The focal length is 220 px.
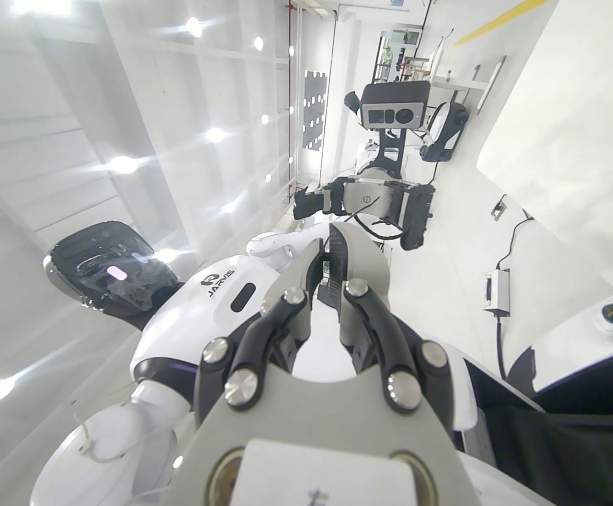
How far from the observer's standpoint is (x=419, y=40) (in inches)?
207.97

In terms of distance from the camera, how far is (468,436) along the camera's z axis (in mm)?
515

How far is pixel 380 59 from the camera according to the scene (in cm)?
570.7

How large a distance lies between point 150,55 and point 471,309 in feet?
19.067

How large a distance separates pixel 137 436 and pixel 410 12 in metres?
8.027

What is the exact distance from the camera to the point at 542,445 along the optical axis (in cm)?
48.2

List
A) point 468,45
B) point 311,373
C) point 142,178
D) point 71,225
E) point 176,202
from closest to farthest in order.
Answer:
1. point 311,373
2. point 468,45
3. point 71,225
4. point 142,178
5. point 176,202

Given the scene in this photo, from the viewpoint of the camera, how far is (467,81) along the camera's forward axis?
222.4 cm

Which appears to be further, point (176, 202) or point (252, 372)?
point (176, 202)

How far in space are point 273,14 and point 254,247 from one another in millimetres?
7903

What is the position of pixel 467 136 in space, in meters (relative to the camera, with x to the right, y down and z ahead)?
(1.589, -1.114, 2.377)

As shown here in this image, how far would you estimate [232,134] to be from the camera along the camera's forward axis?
531.4cm

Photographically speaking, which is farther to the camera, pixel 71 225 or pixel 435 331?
pixel 71 225

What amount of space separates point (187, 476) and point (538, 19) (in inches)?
112.00

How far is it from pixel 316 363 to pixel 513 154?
59.8 cm

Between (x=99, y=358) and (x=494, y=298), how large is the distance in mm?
5421

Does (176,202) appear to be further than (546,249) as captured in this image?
Yes

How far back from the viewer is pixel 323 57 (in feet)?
21.106

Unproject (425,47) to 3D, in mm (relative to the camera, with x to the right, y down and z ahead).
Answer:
(2350, -4412, 5001)

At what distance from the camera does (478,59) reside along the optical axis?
2585 millimetres

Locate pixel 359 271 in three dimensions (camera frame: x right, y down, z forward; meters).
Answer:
(0.016, 0.016, 0.098)

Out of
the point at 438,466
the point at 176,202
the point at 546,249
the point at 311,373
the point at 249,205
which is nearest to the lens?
the point at 438,466

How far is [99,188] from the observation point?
356.2cm
